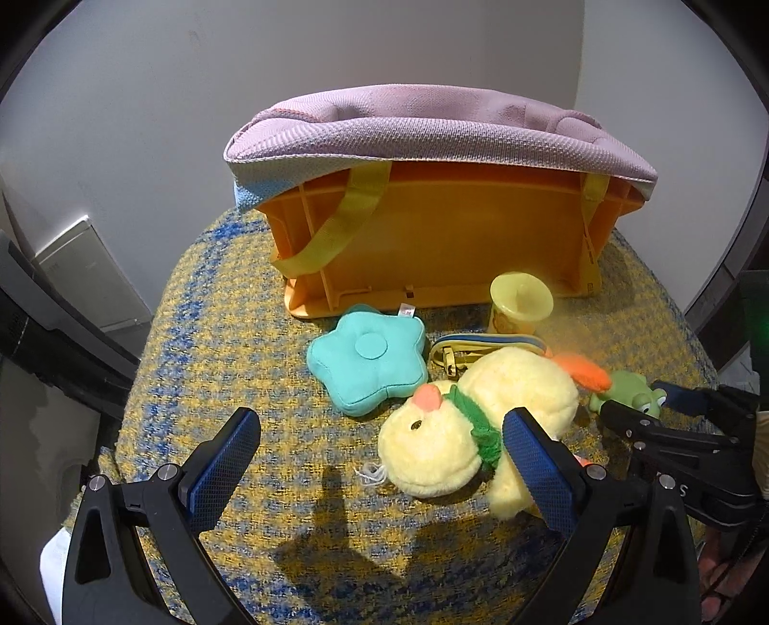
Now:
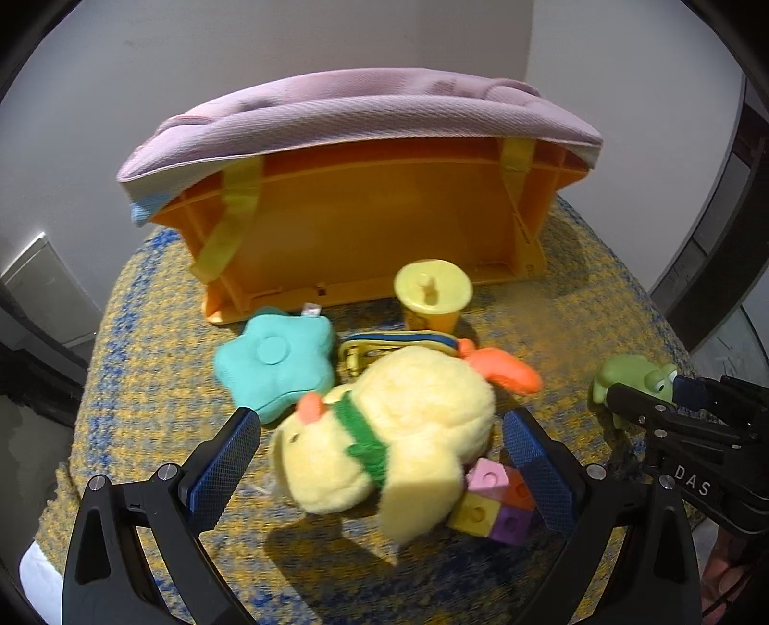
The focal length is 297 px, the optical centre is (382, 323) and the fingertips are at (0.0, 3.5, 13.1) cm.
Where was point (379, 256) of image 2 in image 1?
[466, 266]
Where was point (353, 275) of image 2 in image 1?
[440, 281]
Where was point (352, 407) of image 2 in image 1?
[466, 397]
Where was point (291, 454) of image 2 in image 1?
[412, 439]
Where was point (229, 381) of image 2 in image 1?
[325, 373]
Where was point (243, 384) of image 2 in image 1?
[342, 376]
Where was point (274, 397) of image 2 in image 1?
[375, 390]
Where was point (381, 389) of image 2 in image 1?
[493, 381]
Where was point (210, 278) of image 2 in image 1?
[303, 272]
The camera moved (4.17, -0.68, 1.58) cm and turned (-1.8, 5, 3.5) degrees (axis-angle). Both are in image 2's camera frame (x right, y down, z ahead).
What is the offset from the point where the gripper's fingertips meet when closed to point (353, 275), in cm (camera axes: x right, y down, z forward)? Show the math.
Same point in image 1: (440, 281)
Lens distortion: small
With the camera's turn undone = (440, 281) rotated by (1.8, -5, -3.5) degrees = (411, 269)
Parallax in x = 411 − 353 = 58 px
Pixels from centre = 411 − 382 = 29 px
Depth = (focal length × move right − pixels from centre × move ahead) / parallax = (297 × 4.17 − 29 × 1.58) / 58 = (1238.49 − 45.82) / 58 = 1192.67 / 58 = 20.6 cm
Right of the camera = (x − centre x) × depth / focal length = (353 − 382) × 20.6 / 297 = -2.0 cm
Down from the camera = (y − centre y) × depth / focal length = (275 − 323) × 20.6 / 297 = -3.3 cm
From the fingertips = (right, down, depth) − fingertips = (-2.0, -3.3, 20.6) − (0.0, 3.5, 13.1) = (-2.0, -6.8, 7.5) cm
Is that point where the fingertips would close? no
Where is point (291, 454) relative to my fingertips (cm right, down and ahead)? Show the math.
Same point in image 1: (412, 439)
Lens distortion: too large to triangulate
Estimated depth ≈ 11.1 cm
Right of the camera ≈ -3.8 cm
Down from the camera ≈ 5.5 cm
From the fingertips = (right, down, depth) − fingertips = (-3.8, 5.5, 11.1) − (0.0, 3.5, 13.1) = (-3.8, 2.0, -2.0) cm
Is that point where the fingertips would close? maybe
